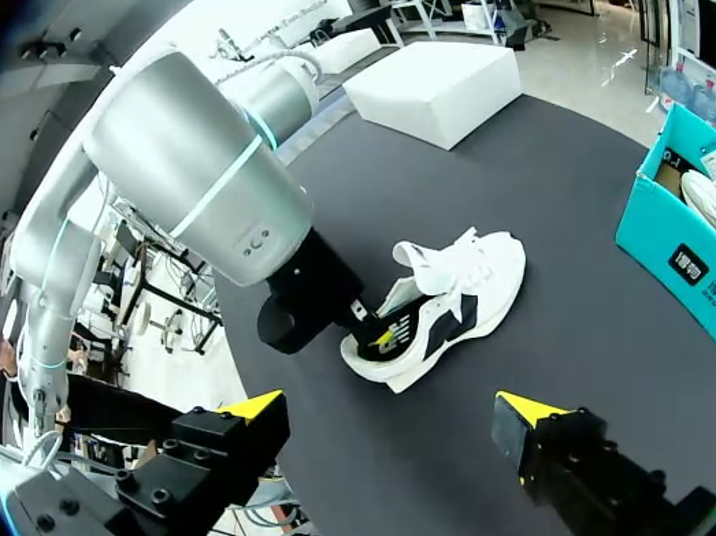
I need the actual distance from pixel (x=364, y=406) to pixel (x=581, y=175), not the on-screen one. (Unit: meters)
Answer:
0.561
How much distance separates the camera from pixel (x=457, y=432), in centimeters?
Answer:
32.1
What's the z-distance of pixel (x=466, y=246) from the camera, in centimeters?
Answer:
35.3
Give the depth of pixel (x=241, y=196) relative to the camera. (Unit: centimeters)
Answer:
16.9
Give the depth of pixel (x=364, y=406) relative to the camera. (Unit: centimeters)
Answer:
40.6
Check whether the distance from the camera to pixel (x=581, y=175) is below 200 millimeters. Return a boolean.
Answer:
False
